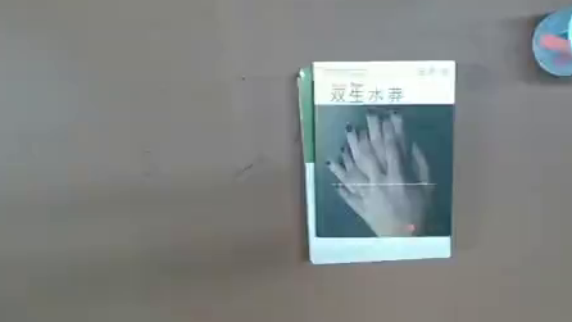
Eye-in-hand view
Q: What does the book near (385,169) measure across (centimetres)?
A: 17.8
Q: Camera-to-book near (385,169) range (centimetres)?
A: 59.9
